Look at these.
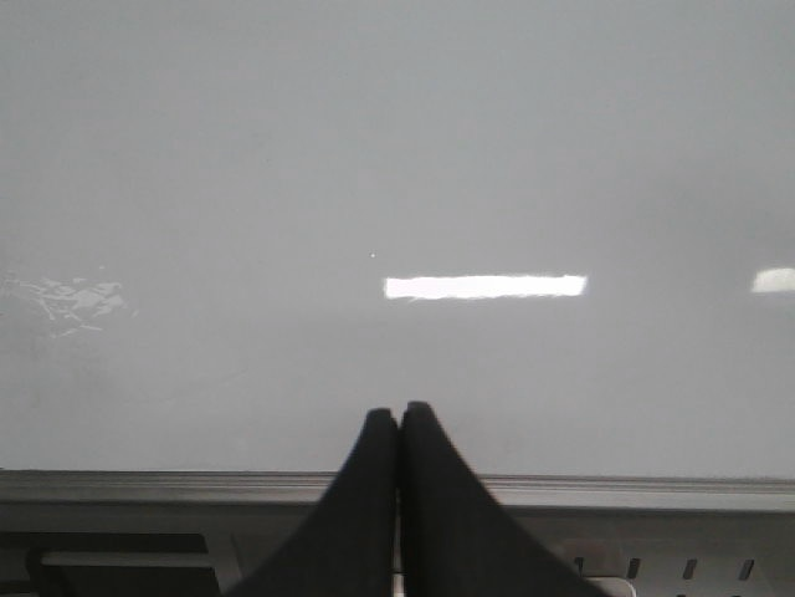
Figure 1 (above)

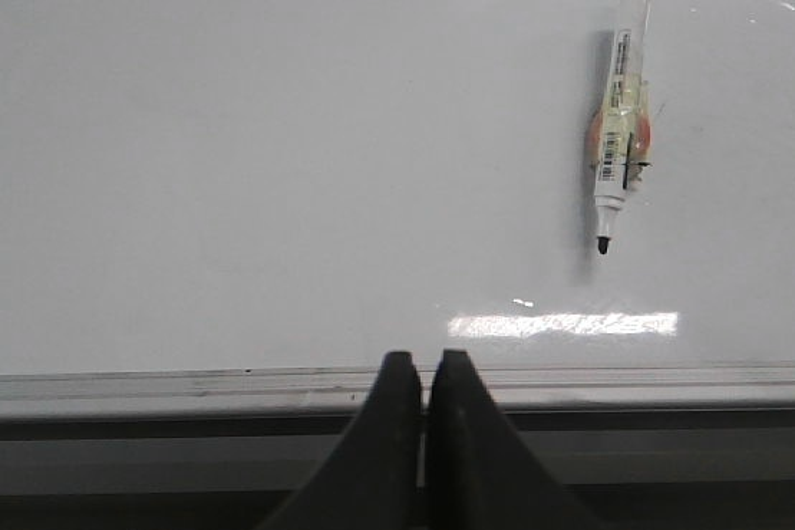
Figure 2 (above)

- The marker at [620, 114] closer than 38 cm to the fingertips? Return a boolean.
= true
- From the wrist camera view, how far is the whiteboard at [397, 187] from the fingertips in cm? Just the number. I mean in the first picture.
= 26.4
